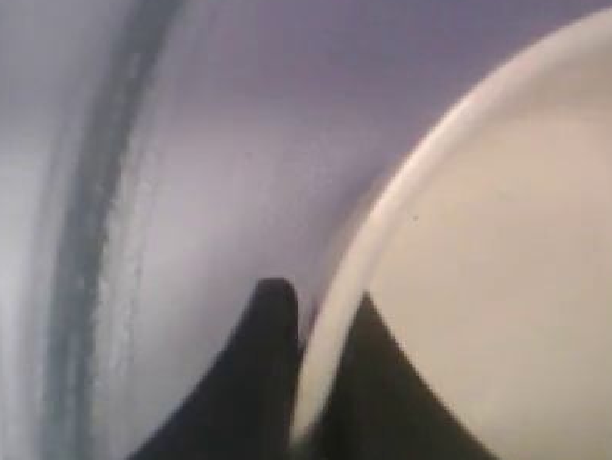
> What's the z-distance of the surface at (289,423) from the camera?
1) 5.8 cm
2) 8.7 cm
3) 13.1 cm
2
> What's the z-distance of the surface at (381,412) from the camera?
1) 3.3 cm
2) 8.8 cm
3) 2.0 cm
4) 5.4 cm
2
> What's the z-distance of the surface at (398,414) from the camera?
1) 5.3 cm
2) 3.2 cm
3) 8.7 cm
3
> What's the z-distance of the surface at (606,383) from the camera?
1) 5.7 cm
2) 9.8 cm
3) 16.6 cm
3
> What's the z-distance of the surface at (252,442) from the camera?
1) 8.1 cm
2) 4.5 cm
1
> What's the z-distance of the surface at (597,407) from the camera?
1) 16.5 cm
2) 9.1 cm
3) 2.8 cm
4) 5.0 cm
1
